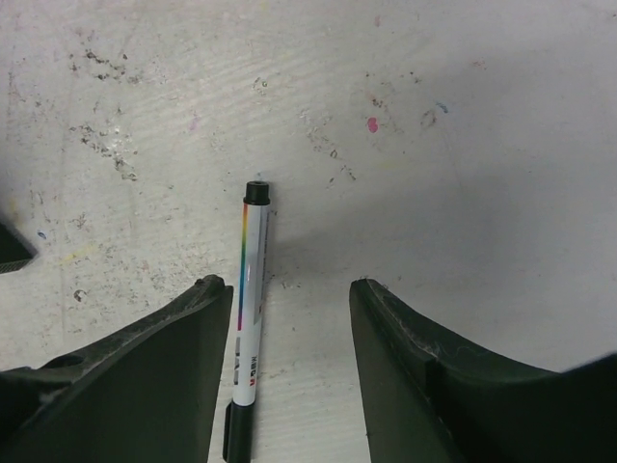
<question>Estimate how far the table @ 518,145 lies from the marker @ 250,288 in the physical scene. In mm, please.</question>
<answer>Approximately 118 millimeters.</answer>
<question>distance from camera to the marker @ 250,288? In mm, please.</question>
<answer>Approximately 174 millimeters.</answer>
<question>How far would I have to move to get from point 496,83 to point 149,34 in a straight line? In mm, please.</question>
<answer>Approximately 129 millimeters.</answer>
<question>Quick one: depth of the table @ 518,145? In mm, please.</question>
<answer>Approximately 157 millimeters.</answer>
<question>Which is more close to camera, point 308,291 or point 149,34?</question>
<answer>Point 149,34.</answer>
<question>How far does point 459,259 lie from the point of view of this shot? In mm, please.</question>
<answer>Approximately 171 millimeters.</answer>
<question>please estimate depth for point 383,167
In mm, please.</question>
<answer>Approximately 163 millimeters.</answer>
